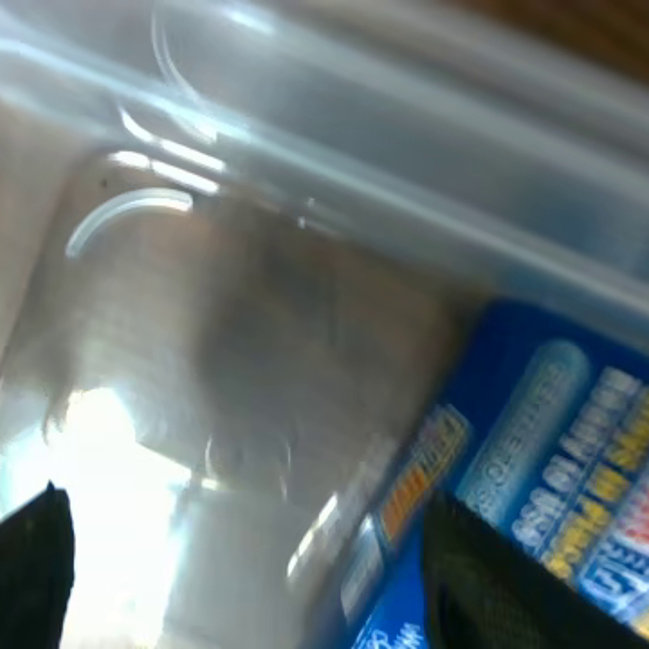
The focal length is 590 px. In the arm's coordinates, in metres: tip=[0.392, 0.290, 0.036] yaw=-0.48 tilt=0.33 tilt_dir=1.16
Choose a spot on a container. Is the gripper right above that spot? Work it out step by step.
Container: at (181, 210)
Going straight down, the gripper lands at: (250, 447)
Gap right in the image ≈ -0.016 m
Gap up in the image ≈ 0.056 m
Image right, in the arm's axes = (cos(yaw), sin(yaw)) = (cos(-0.48), sin(-0.48)) = (0.887, -0.462)
Image up, in the arm's axes = (-sin(yaw), cos(yaw)) = (0.462, 0.887)
Move = gap right × image right + gap up × image up = -0.016 × (0.887, -0.462) + 0.056 × (0.462, 0.887) = (0.012, 0.057) m
Goal = tip + move = (0.392, 0.290) + (0.012, 0.057) = (0.404, 0.347) m
Length of the move = √(0.012² + 0.057²) = 0.058 m
Lined up (within 0.02 m)? 0.058 ≥ 0.02, so no
